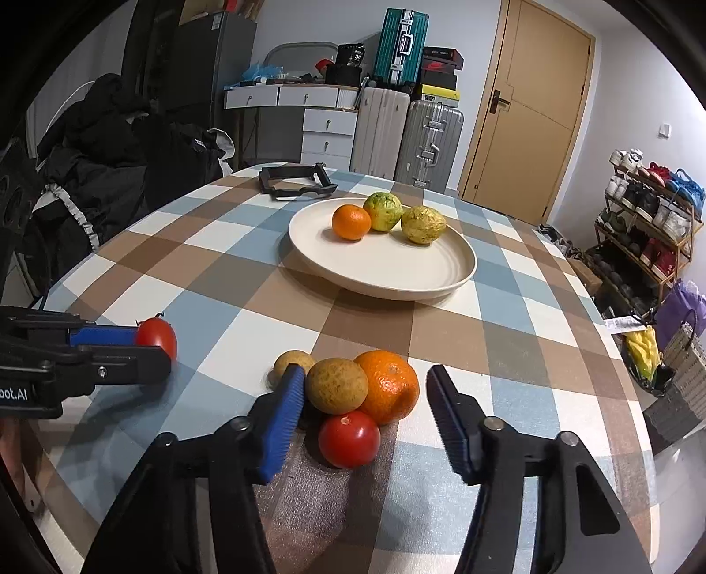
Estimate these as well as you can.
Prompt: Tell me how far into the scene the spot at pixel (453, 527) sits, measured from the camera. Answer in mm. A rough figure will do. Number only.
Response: 117

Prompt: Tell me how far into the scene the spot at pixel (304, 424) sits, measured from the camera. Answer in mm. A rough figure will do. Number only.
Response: 159

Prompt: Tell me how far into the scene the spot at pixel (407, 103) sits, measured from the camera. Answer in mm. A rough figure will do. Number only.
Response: 1493

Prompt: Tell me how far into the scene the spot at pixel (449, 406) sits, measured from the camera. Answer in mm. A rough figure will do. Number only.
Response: 87

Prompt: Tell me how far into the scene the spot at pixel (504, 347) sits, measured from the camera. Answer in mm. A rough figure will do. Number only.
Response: 245

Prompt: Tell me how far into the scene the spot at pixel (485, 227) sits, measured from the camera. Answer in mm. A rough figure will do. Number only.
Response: 498

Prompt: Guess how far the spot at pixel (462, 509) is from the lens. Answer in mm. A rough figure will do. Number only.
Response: 127

